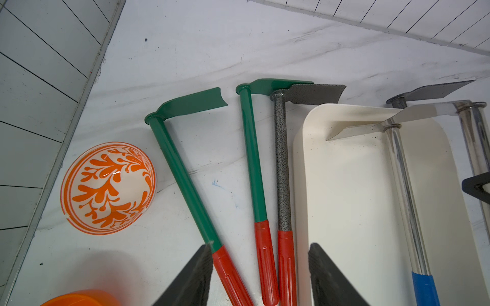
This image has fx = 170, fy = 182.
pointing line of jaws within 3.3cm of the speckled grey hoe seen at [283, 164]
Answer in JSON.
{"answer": false}
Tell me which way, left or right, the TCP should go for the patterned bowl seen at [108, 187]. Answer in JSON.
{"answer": "left"}
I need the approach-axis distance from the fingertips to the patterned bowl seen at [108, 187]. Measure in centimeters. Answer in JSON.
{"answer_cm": 14.7}
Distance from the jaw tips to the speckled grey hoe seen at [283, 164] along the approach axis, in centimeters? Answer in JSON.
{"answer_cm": 19.4}
